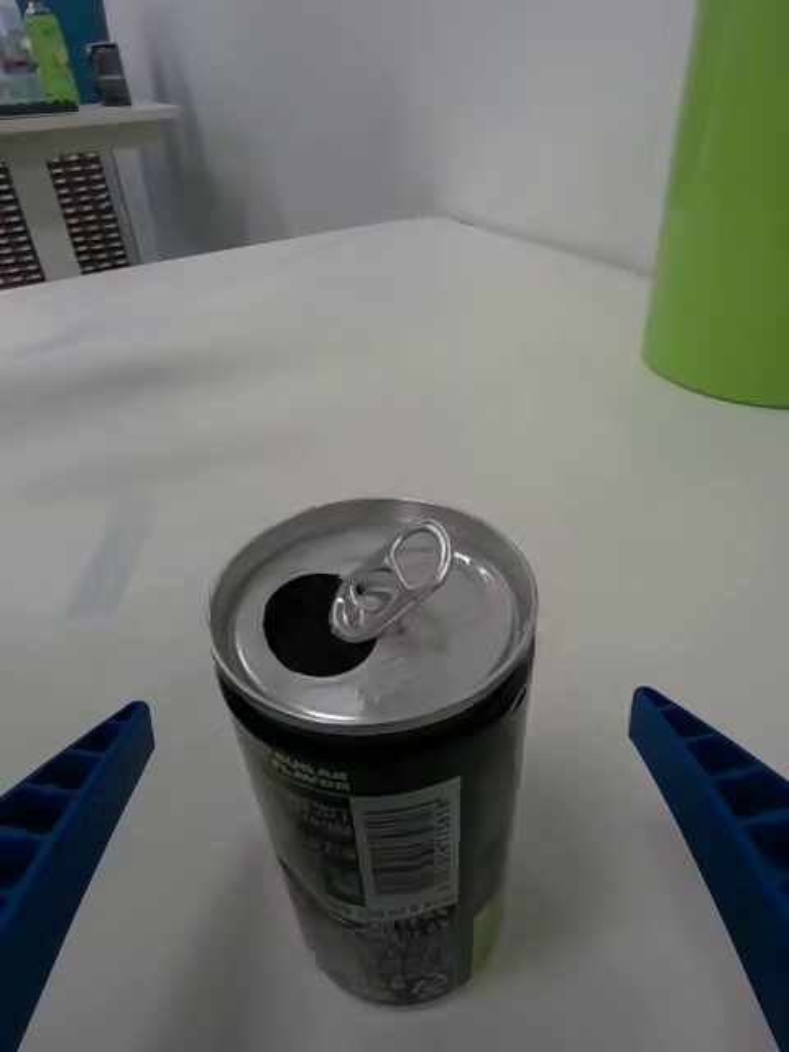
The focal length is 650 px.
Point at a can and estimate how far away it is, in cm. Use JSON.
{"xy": [378, 773], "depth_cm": 8.9}
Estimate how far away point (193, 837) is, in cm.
17.8
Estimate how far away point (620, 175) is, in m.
0.575
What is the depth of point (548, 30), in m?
0.583
